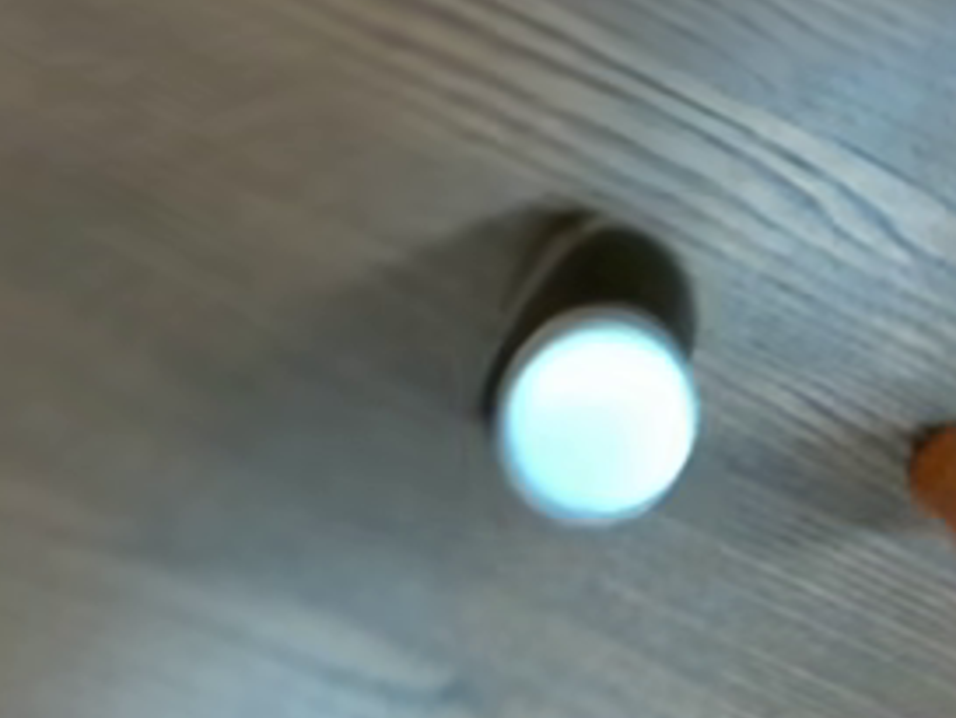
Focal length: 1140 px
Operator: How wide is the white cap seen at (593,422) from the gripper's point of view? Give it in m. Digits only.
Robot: 0.030
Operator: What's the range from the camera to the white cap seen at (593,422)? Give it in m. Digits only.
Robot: 0.172
